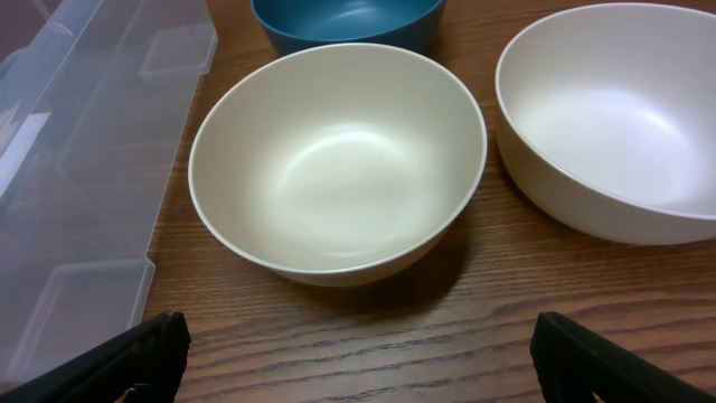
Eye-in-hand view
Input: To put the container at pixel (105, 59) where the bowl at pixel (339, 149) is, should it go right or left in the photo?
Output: right
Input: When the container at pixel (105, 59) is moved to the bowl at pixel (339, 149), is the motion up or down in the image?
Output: down
